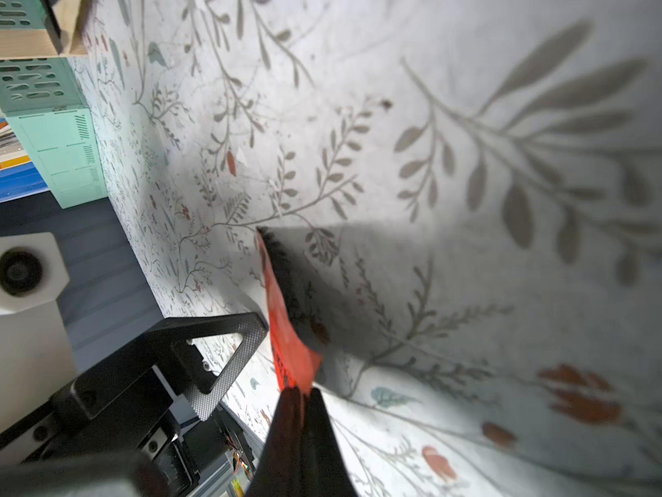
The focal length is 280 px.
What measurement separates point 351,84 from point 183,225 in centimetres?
20.1

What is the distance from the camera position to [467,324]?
7.0 centimetres

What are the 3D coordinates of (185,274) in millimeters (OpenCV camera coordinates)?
(-159, 26, 287)

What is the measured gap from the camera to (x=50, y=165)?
40.9 cm

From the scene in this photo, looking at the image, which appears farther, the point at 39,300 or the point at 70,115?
the point at 70,115

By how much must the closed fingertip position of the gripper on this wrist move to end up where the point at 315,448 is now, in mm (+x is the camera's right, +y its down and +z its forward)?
(5, -3, -26)

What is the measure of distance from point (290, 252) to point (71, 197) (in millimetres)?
675

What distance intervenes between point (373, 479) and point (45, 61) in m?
0.56

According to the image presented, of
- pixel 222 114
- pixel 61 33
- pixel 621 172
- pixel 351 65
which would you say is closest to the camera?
pixel 621 172

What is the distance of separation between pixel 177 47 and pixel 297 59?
8.5 cm

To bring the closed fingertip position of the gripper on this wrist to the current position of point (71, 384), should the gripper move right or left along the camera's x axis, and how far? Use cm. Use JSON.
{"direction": "left", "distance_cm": 11.8}

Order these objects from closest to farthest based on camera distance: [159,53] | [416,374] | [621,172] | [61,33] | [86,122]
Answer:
[621,172] → [416,374] → [159,53] → [61,33] → [86,122]

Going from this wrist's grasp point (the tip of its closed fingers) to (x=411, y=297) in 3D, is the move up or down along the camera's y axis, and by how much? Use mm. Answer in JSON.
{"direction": "up", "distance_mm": 37}

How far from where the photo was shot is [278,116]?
8.9cm

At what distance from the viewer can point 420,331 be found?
0.08m

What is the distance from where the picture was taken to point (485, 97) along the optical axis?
5.0cm

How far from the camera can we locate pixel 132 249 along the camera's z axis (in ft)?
2.13

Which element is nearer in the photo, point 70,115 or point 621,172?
point 621,172

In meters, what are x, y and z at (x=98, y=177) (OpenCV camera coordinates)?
(-0.474, -0.134, 0.517)

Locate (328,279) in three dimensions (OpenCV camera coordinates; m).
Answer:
(-0.002, 0.010, 0.103)

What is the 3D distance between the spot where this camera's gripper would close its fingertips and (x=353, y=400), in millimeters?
36

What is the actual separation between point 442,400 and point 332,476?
40mm

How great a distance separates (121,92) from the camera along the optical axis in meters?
0.21

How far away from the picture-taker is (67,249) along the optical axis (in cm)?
57.4

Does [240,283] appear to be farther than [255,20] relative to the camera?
Yes

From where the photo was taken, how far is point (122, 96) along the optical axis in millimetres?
215

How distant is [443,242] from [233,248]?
12.5 cm
